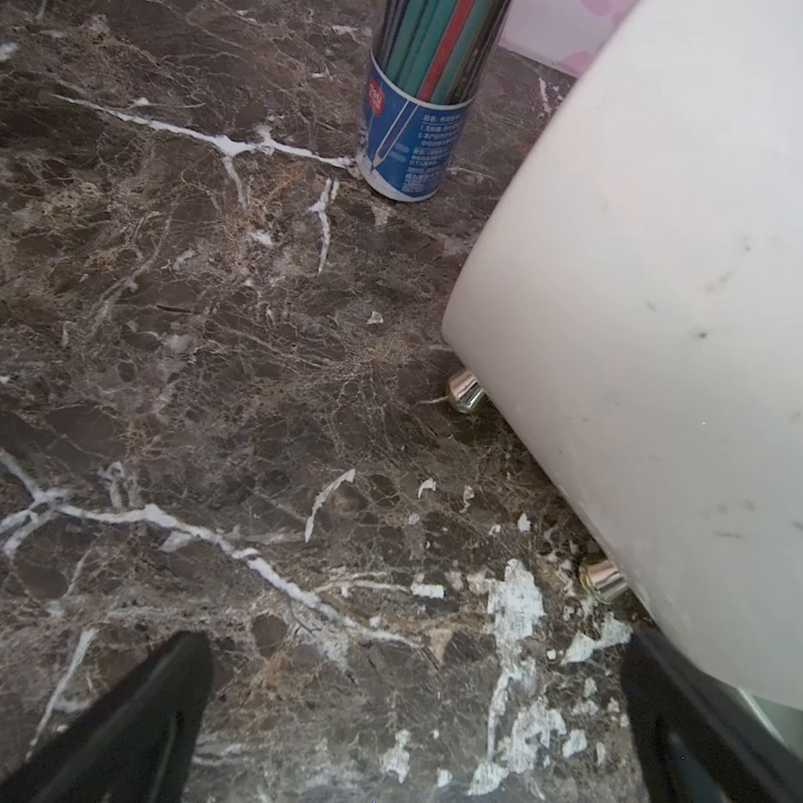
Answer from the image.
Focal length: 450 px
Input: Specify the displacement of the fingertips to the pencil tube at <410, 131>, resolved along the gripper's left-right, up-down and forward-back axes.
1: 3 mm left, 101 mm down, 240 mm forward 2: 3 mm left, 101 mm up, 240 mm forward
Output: 2
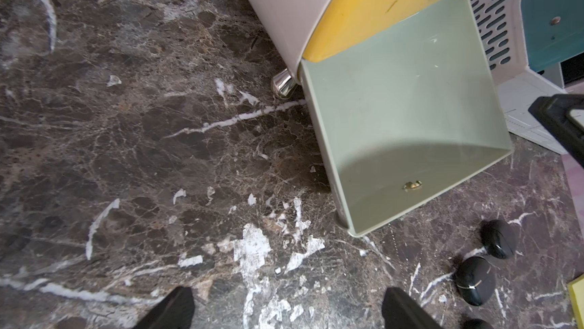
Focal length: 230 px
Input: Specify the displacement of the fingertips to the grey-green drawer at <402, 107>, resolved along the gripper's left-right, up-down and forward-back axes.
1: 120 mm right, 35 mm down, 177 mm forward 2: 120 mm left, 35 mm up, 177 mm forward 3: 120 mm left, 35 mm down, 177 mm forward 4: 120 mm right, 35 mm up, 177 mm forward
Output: 4
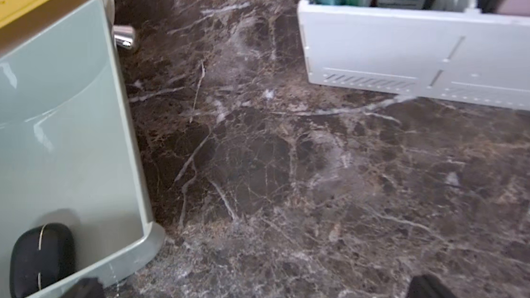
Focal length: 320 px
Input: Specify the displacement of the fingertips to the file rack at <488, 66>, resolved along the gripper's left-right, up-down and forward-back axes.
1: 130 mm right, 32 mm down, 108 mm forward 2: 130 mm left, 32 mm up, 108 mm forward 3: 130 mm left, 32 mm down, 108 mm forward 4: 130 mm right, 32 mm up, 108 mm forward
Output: 4
